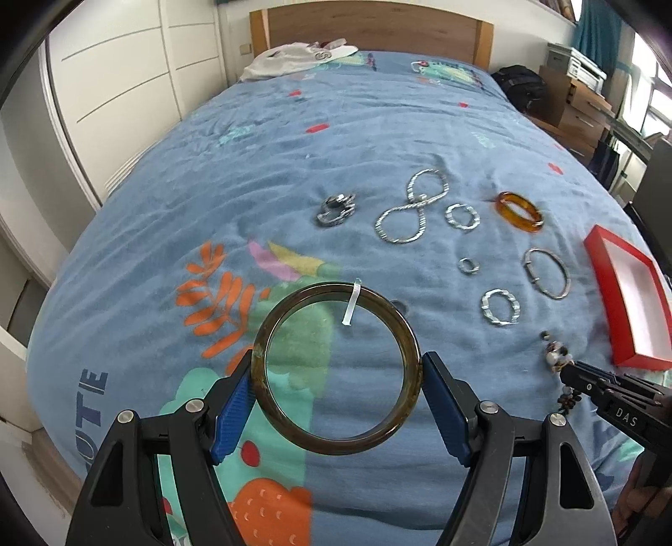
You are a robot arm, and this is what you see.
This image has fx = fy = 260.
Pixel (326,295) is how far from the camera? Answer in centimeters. The depth is 11.6 cm.
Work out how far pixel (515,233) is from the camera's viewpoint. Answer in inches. Roughly 10.2 in.
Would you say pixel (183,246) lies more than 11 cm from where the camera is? yep
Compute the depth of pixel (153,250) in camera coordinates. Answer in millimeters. 263 mm, roughly.
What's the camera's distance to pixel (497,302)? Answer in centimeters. Roughly 21.4 cm from the viewpoint.
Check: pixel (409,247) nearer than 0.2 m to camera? nope
